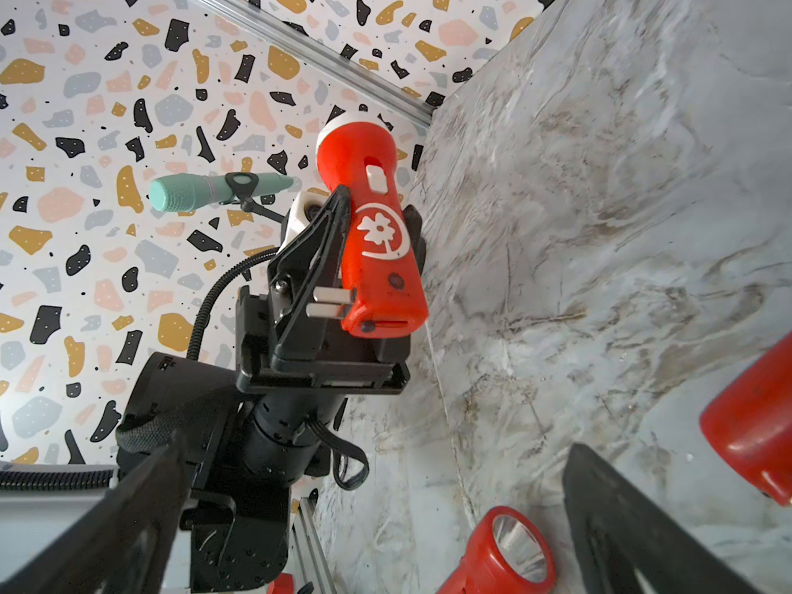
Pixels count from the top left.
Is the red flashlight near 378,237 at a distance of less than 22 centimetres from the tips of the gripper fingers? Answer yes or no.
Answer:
yes
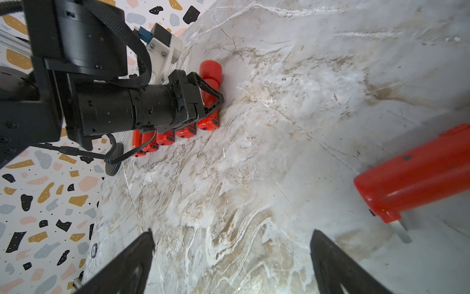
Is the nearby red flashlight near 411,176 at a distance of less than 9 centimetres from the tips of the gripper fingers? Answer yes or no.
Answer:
no
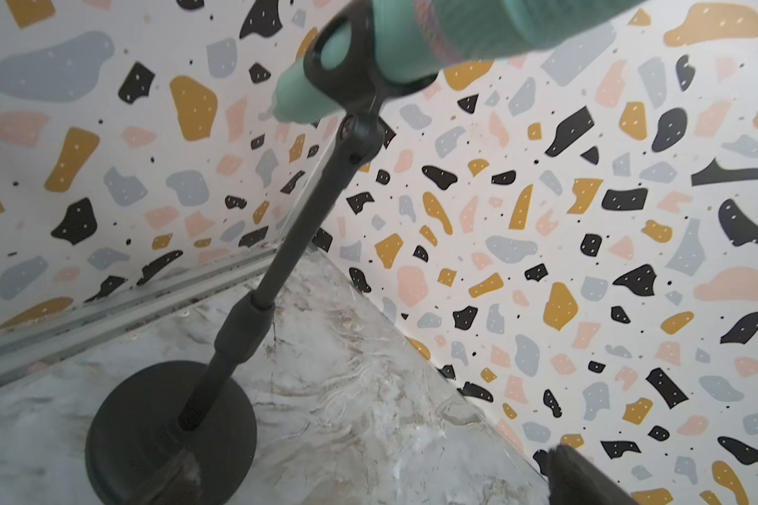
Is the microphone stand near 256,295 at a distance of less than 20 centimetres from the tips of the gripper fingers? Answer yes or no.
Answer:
yes
